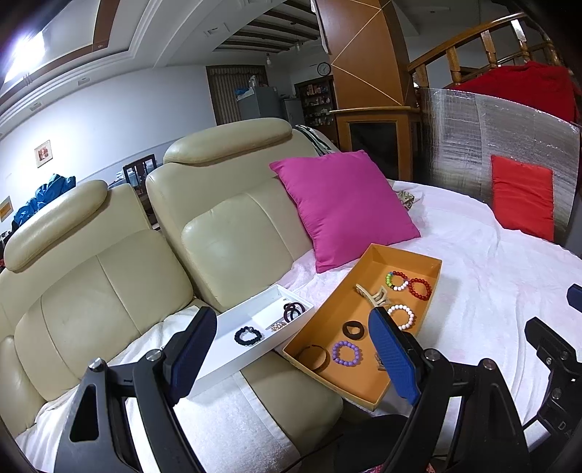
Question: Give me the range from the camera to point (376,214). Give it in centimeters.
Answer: 63.0 cm

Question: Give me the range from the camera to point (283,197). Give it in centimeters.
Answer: 68.8 cm

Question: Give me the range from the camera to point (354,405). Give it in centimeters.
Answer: 35.5 cm

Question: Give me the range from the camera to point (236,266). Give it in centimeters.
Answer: 59.8 cm

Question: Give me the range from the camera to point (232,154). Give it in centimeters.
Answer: 70.5 cm

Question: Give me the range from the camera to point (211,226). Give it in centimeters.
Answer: 60.1 cm

